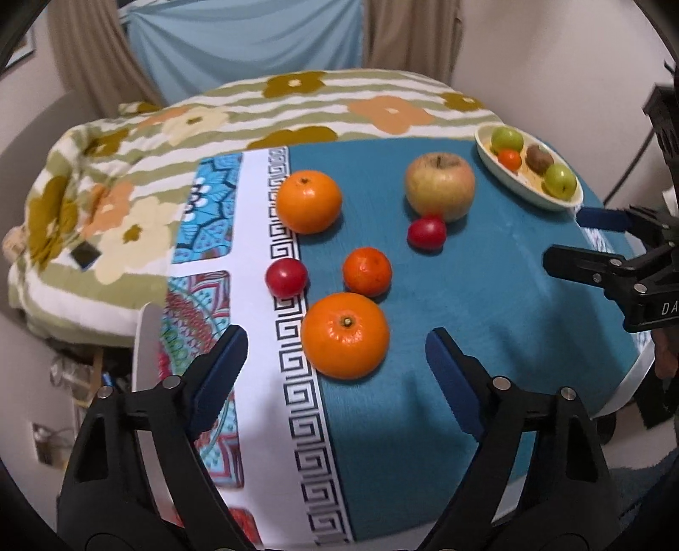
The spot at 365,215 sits 0.260 meters from the camera.
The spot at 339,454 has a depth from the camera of 0.140 meters.
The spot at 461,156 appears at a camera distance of 0.331 meters.
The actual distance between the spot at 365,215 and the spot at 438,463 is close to 0.231 meters.
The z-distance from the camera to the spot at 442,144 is 0.350 meters.
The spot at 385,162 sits 0.314 meters from the camera.
